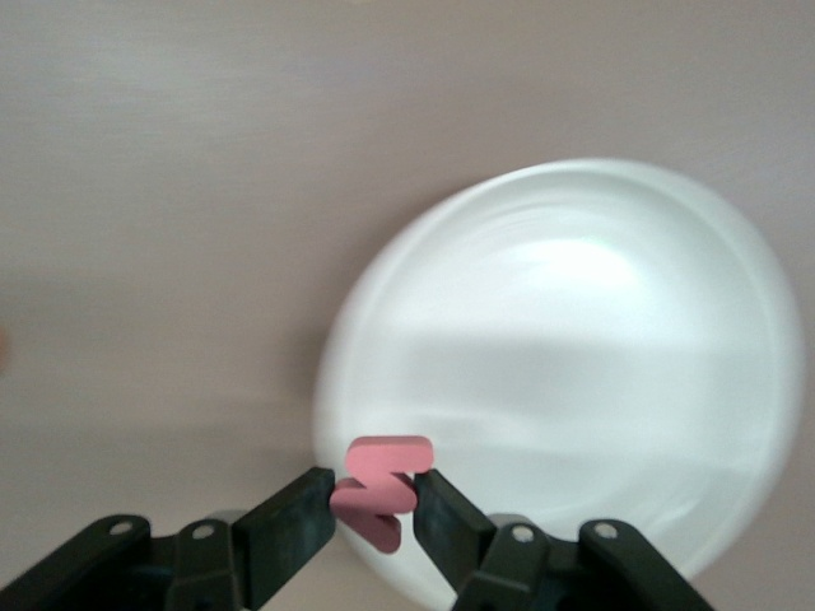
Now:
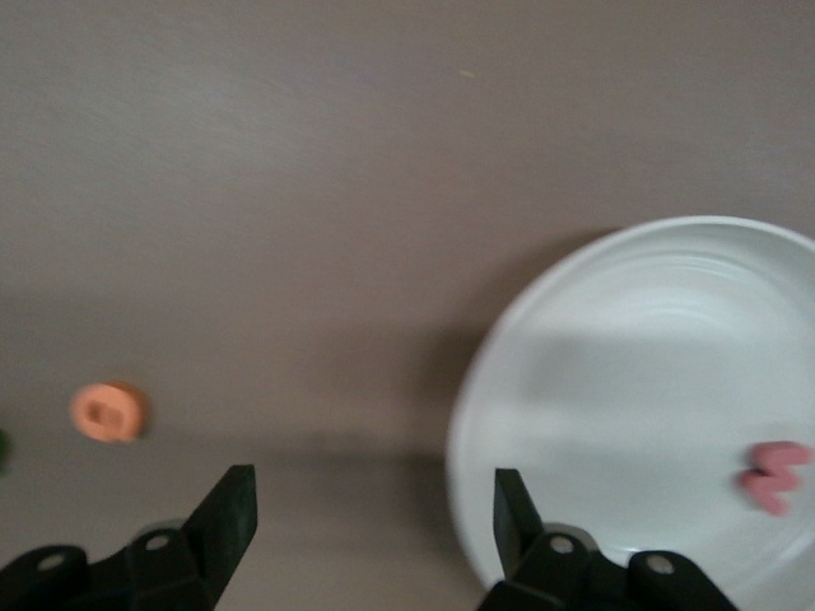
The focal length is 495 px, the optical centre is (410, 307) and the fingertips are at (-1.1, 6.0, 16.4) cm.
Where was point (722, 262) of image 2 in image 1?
[596, 213]
